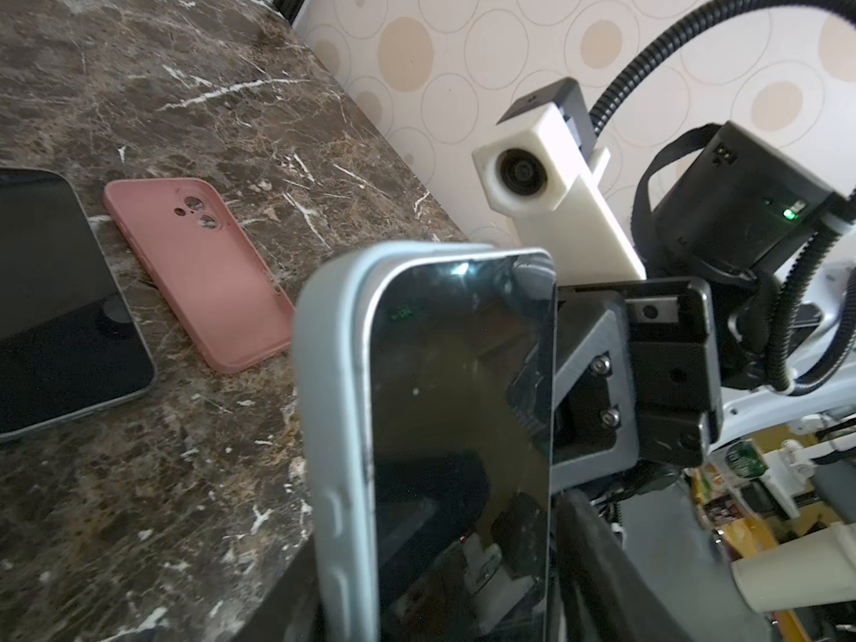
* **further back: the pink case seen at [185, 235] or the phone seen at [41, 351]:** the pink case
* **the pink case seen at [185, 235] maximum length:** 15.2 cm
